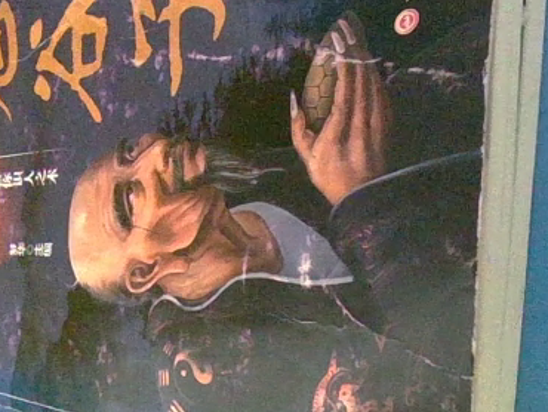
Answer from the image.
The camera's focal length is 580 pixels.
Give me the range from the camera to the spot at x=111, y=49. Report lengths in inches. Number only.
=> 6.6
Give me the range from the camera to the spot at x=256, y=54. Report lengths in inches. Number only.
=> 5.3
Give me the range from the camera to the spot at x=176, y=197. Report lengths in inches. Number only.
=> 5.7
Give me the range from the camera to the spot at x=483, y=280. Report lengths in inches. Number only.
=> 3.8
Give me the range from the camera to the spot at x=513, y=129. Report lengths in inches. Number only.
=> 4.3
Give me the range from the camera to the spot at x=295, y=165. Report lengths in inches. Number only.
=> 4.8
